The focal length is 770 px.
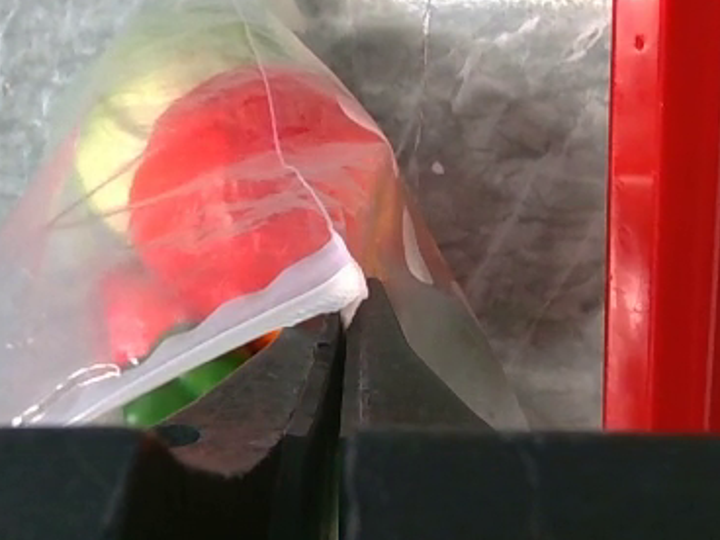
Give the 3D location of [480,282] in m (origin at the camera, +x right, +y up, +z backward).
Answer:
(0.048, -0.005, -0.307)

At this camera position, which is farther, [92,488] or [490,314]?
[490,314]

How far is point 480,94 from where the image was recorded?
0.941ft

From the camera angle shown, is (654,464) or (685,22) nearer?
(654,464)

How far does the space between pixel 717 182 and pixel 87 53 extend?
0.990 ft

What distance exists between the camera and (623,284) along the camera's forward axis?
0.200 meters

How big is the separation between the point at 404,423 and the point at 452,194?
22.9 centimetres

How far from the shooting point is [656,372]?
0.672ft

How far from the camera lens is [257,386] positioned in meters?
0.093

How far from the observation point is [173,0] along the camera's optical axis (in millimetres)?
344

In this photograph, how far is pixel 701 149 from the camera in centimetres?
22.8

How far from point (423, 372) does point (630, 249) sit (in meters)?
0.118

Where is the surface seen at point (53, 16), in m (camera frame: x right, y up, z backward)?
(-0.159, 0.131, -0.391)

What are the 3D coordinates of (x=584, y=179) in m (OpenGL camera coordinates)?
(0.081, 0.033, -0.275)

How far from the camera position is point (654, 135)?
0.187 m

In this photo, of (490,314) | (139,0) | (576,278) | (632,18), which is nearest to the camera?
(632,18)

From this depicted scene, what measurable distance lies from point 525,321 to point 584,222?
0.154 ft

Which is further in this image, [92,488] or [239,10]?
[239,10]

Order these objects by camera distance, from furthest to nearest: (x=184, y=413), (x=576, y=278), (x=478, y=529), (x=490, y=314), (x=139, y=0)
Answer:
(x=139, y=0) > (x=490, y=314) > (x=576, y=278) > (x=184, y=413) > (x=478, y=529)

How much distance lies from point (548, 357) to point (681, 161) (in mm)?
115

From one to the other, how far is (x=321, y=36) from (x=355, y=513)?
303mm

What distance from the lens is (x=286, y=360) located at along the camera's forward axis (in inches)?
4.00

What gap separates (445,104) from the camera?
29.5 cm
